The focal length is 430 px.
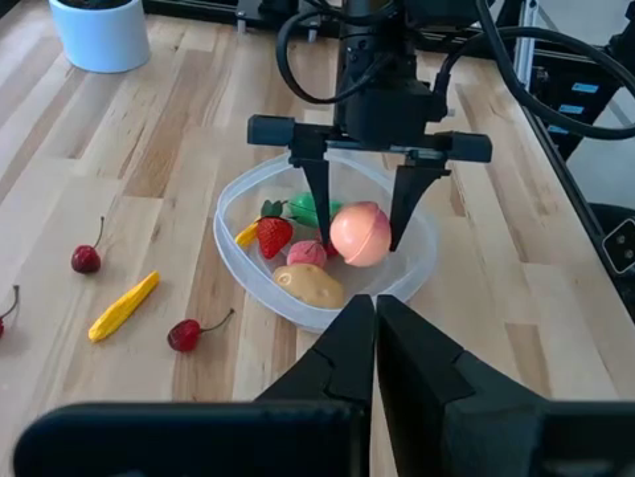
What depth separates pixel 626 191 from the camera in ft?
6.152

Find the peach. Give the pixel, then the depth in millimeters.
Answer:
[360, 232], 327 millimeters

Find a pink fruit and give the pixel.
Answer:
(307, 255)

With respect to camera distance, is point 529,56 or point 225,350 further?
point 529,56

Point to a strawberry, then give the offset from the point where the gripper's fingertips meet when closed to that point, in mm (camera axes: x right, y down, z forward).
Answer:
(273,237), offset (-53, -21, 258)

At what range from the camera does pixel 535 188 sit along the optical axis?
1.619 ft

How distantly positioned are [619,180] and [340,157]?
6.750 ft

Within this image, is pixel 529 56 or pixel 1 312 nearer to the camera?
pixel 1 312

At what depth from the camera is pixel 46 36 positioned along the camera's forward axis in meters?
0.570

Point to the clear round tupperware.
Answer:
(230,200)

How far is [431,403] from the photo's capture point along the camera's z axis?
0.062 metres

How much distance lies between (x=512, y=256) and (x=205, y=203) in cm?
30.8

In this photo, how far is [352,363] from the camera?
0.067m

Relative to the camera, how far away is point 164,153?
45.7cm

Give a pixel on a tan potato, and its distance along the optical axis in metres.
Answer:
(310, 281), 0.330 metres

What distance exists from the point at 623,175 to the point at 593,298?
1988 millimetres

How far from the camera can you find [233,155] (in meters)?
0.467

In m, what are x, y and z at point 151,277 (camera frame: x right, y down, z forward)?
(-0.133, 0.031, 0.352)

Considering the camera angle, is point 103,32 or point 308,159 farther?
point 103,32

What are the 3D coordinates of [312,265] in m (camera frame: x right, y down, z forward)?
(-0.003, 0.022, 0.345)

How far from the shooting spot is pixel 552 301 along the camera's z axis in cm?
39.0

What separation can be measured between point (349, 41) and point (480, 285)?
0.243 m
